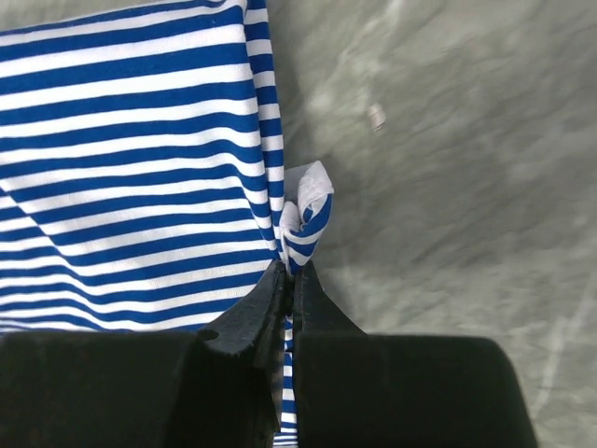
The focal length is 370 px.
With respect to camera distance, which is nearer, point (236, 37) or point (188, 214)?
point (236, 37)

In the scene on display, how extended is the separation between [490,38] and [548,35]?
1.6cm

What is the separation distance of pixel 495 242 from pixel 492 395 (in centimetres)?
12.0

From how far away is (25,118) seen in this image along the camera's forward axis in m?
0.131

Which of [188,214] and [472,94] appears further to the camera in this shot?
[188,214]

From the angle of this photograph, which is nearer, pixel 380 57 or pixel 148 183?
pixel 380 57

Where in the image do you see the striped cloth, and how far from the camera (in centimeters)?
(131,168), 13.5 centimeters

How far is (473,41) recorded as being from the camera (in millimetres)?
110

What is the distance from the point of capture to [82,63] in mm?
120

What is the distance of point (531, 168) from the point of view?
0.402 feet

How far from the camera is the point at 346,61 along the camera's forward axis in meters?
0.119

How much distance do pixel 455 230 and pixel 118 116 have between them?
128 mm

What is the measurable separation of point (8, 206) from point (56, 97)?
61 mm

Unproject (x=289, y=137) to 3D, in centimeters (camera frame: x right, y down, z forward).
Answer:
(-0.6, -3.1, 13.4)

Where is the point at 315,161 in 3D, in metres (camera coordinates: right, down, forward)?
(0.004, -0.023, 0.136)

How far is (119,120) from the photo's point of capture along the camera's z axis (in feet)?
0.415

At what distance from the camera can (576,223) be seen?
0.128 metres

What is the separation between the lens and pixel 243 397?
5.5 centimetres
